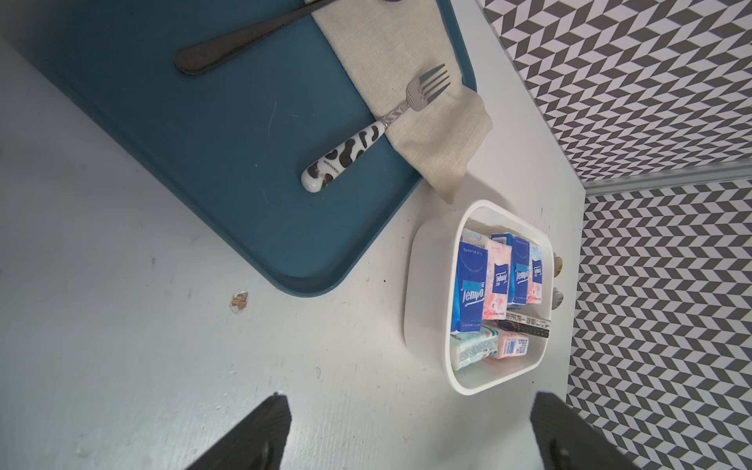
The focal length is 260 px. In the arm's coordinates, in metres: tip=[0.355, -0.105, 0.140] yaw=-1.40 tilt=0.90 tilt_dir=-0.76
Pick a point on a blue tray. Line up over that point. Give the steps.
Blue tray: pixel (227, 170)
Spot straight below the gripper: (268, 328)
Error right in the picture ≈ -0.026 m
Error up in the picture ≈ 0.095 m
Picture right, in the arm's axes = (cos(yaw), sin(yaw)) = (cos(-1.40), sin(-1.40)) = (0.170, -0.985)
Picture up, in the arm's axes = (-sin(yaw), cos(yaw)) = (0.985, 0.170)
Move = error right * picture right + error up * picture up = -0.026 * (0.170, -0.985) + 0.095 * (0.985, 0.170) = (0.089, 0.042) m
Goal = tip + move = (0.355, -0.105) + (0.089, 0.042) = (0.444, -0.063) m
Distance to move = sqrt(0.089^2 + 0.042^2) = 0.098 m
Lined up to begin with (within 0.02 m)? 0.098 >= 0.02, so no
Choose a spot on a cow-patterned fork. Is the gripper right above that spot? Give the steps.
Cow-patterned fork: pixel (366, 138)
Spot straight below the gripper: (268, 328)
Error right in the picture ≈ 0.065 m
Error up in the picture ≈ 0.134 m
Picture right, in the arm's axes = (cos(yaw), sin(yaw)) = (cos(-1.40), sin(-1.40)) = (0.170, -0.985)
Picture up, in the arm's axes = (-sin(yaw), cos(yaw)) = (0.985, 0.170)
Move = error right * picture right + error up * picture up = 0.065 * (0.170, -0.985) + 0.134 * (0.985, 0.170) = (0.143, -0.041) m
Goal = tip + move = (0.355, -0.105) + (0.143, -0.041) = (0.498, -0.146) m
Distance to move = sqrt(0.143^2 + (-0.041)^2) = 0.149 m
Lined up (within 0.02 m)? 0.149 >= 0.02, so no
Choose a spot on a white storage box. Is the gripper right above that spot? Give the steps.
White storage box: pixel (423, 310)
Spot straight below the gripper: (268, 328)
Error right in the picture ≈ 0.121 m
Error up in the picture ≈ 0.000 m
Picture right, in the arm's axes = (cos(yaw), sin(yaw)) = (cos(-1.40), sin(-1.40)) = (0.170, -0.985)
Picture up, in the arm's axes = (-sin(yaw), cos(yaw)) = (0.985, 0.170)
Move = error right * picture right + error up * picture up = 0.121 * (0.170, -0.985) + 0.000 * (0.985, 0.170) = (0.021, -0.119) m
Goal = tip + move = (0.355, -0.105) + (0.021, -0.119) = (0.376, -0.224) m
Distance to move = sqrt(0.021^2 + (-0.119)^2) = 0.121 m
Lined up (within 0.02 m)? 0.121 >= 0.02, so no
